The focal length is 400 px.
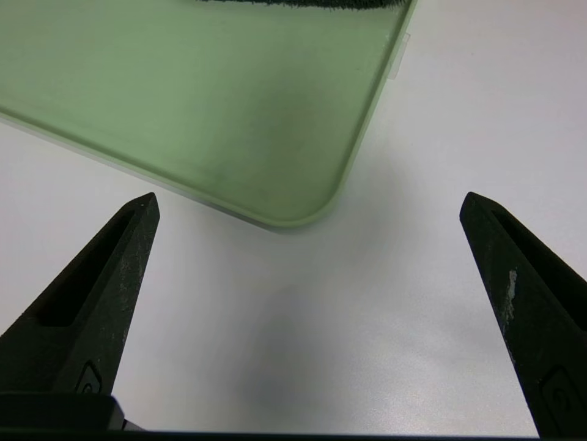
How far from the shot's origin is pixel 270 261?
239 millimetres

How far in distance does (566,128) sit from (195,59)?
22.7 centimetres

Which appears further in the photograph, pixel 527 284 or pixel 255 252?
pixel 255 252

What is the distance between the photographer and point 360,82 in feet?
0.80

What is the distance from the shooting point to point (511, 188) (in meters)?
0.23

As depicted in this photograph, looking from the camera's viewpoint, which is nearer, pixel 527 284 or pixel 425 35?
pixel 527 284

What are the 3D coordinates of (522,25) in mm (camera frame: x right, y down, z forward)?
(135, -115, 240)

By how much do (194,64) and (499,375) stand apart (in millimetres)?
260

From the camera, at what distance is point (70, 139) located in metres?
0.26

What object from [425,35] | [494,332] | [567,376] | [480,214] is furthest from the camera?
[425,35]

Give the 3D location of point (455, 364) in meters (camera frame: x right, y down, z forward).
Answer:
(0.088, 0.079, 0.220)

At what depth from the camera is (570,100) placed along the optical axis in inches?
9.12

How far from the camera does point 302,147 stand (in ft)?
0.80

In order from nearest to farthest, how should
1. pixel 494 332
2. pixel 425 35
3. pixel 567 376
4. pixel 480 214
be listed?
pixel 567 376
pixel 480 214
pixel 494 332
pixel 425 35

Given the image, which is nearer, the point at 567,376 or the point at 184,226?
the point at 567,376

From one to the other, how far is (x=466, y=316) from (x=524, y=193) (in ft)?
0.25

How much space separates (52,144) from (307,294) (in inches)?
7.97

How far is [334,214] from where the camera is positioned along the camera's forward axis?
23.8 centimetres

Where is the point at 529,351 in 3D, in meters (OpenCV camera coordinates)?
(0.048, 0.027, 0.083)

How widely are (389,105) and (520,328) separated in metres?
0.18

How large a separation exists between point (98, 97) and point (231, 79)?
0.307 ft

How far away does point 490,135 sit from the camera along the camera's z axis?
234 millimetres

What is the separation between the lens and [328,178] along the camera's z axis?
239mm
